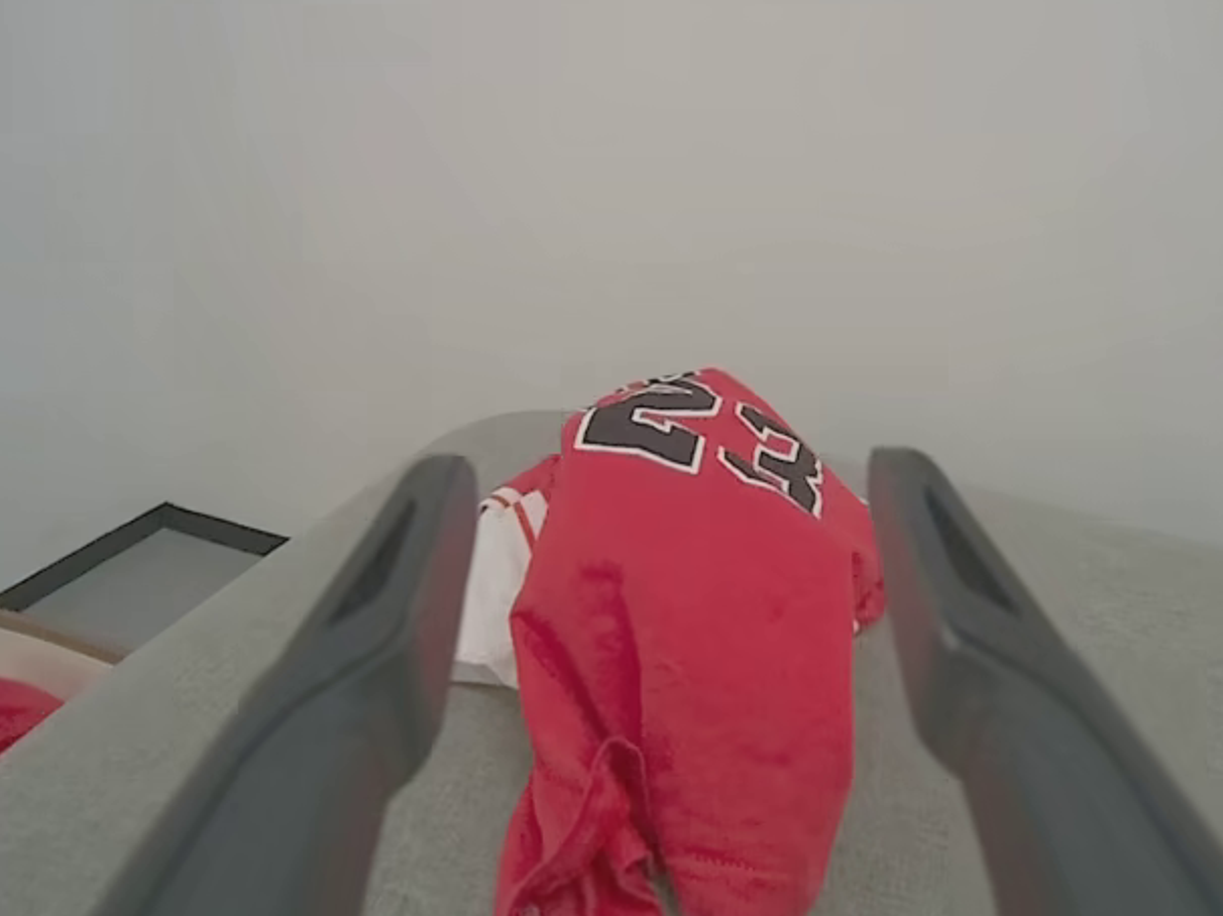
| lens-to-garment seen at [703, 592] distance | 0.289 meters |
| true length of the garment seen at [703, 592] | 0.180 meters |
